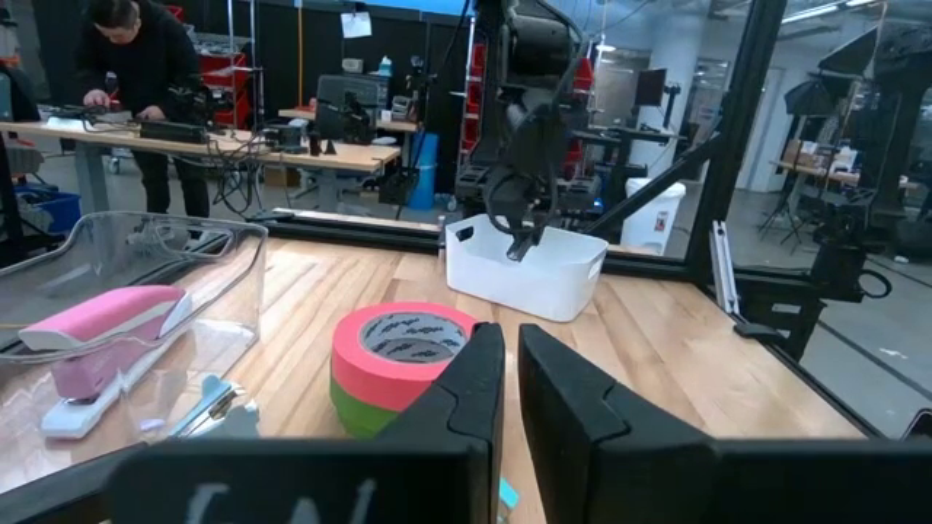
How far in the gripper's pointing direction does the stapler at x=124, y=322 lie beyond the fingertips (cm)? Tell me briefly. 21.8 centimeters in the pointing direction.
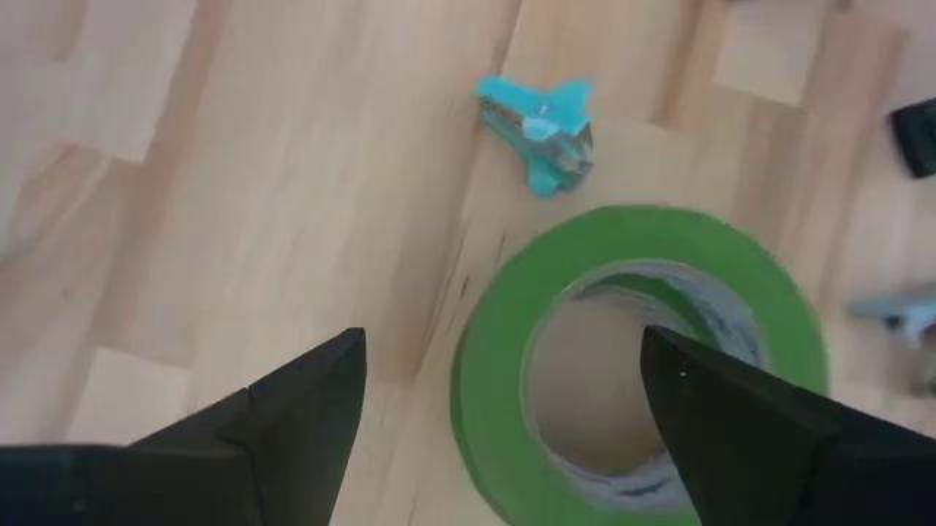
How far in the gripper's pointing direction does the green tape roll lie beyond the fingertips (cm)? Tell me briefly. 5.5 centimeters in the pointing direction.
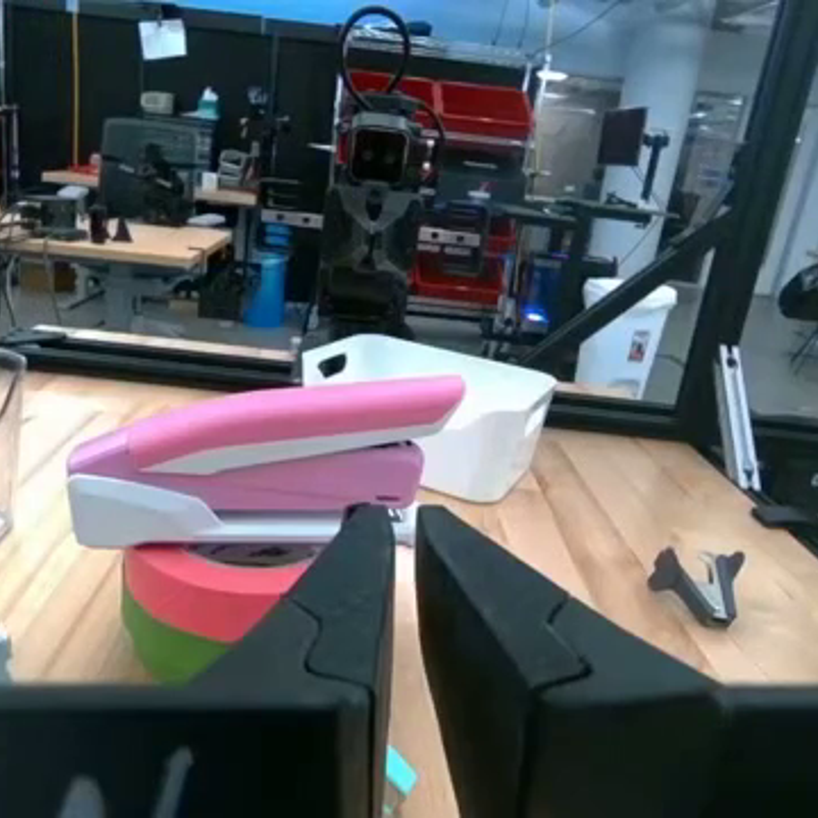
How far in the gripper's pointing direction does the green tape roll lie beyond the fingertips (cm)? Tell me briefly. 16.9 centimeters in the pointing direction.
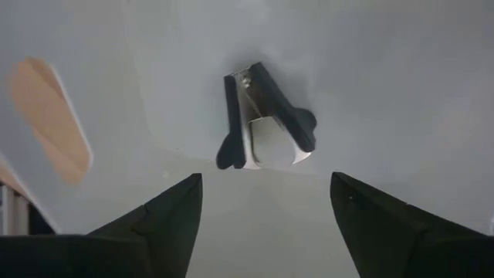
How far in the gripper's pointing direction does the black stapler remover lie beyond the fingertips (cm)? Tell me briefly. 3.1 centimeters in the pointing direction.
